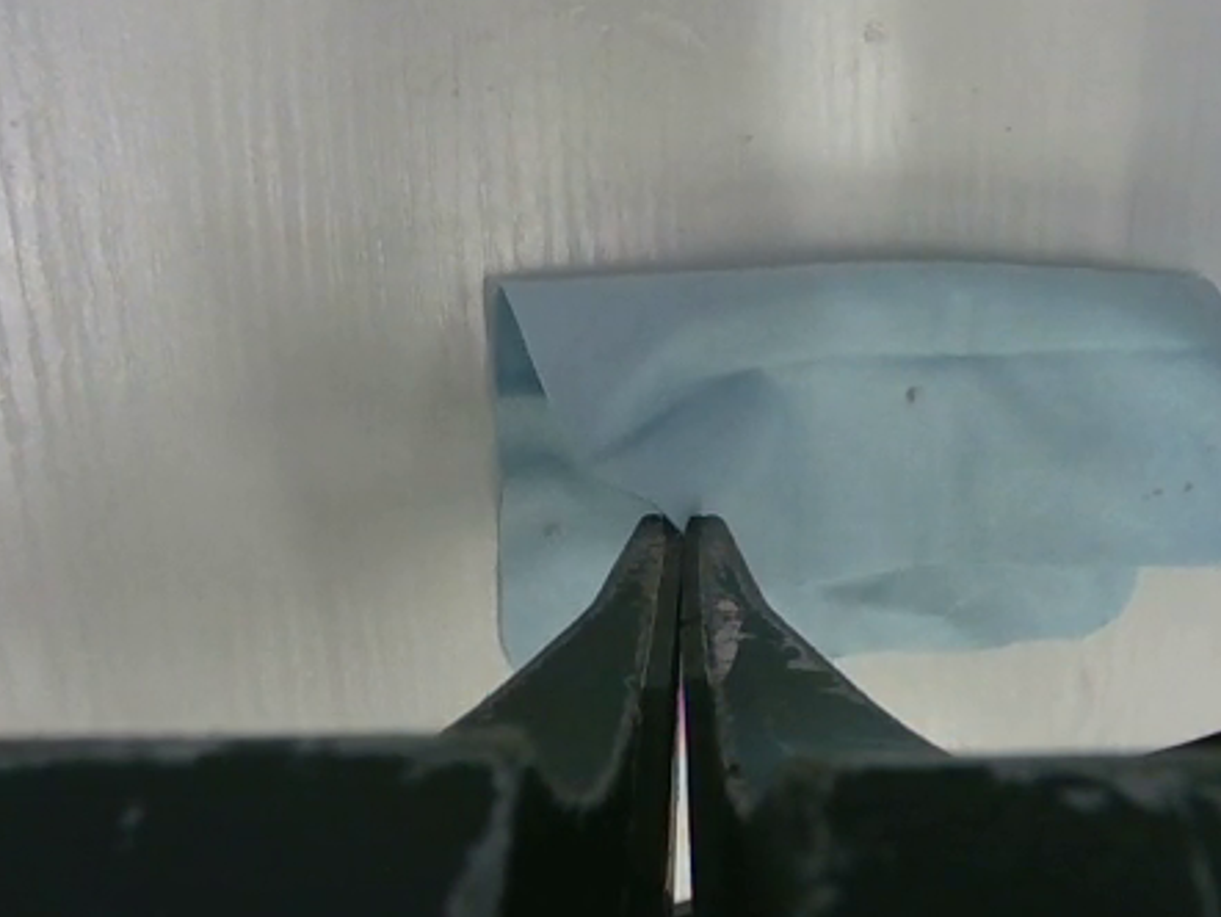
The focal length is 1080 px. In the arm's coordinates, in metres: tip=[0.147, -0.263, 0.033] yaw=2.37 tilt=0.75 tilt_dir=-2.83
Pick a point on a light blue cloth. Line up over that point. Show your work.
Light blue cloth: at (946, 451)
Where the gripper would land: (637, 505)
Offset right in the image: about 0.053 m
Offset up in the image: about 0.004 m
Image right, in the arm's axes = (cos(yaw), sin(yaw)) = (cos(2.37), sin(2.37)) = (-0.717, 0.697)
Image up, in the arm's axes = (-sin(yaw), cos(yaw)) = (-0.697, -0.717)
Move = offset right * image right + offset up * image up = 0.053 * (-0.717, 0.697) + 0.004 * (-0.697, -0.717) = (-0.041, 0.034) m
Goal = tip + move = (0.147, -0.263) + (-0.041, 0.034) = (0.106, -0.229) m
Length of the move = sqrt((-0.041)^2 + 0.034^2) = 0.053 m
Lined up before moving (within 0.02 m)? 0.053 >= 0.02, so no
